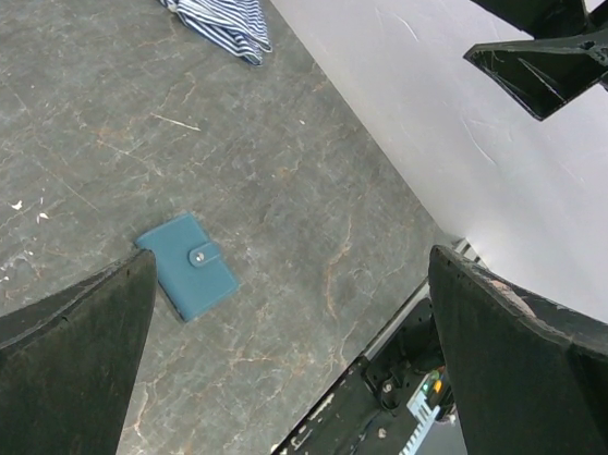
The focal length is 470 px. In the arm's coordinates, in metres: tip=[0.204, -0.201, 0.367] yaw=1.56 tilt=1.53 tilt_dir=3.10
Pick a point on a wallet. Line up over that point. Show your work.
Wallet: at (197, 280)
Spot straight below the gripper: (66, 434)
Offset right in the image: about 0.089 m
Offset up in the image: about 0.157 m
Image right, in the arm's axes = (cos(yaw), sin(yaw)) = (cos(1.56), sin(1.56)) = (0.011, 1.000)
Image up, in the arm's axes = (-sin(yaw), cos(yaw)) = (-1.000, 0.011)
Move = offset right * image right + offset up * image up = 0.089 * (0.011, 1.000) + 0.157 * (-1.000, 0.011) = (-0.156, 0.091) m
New position = tip + move = (0.204, -0.201) + (-0.156, 0.091) = (0.048, -0.110) m
Length of the move = sqrt((-0.156)^2 + 0.091^2) = 0.181 m
Lined up already (within 0.02 m)? 0.181 >= 0.02, so no
